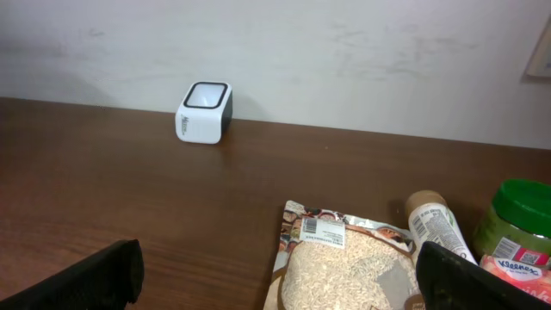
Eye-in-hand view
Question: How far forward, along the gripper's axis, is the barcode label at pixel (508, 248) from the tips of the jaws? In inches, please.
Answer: About 5.5 in.

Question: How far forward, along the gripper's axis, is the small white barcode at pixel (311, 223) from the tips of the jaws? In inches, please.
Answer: About 7.2 in.

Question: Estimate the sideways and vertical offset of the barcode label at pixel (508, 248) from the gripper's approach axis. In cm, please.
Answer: The alignment correction needed for the barcode label at pixel (508, 248) in the gripper frame is 23.2 cm right and 12.7 cm down.

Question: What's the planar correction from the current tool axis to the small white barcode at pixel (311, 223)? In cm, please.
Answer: Move the gripper 4.2 cm right and 13.1 cm down.

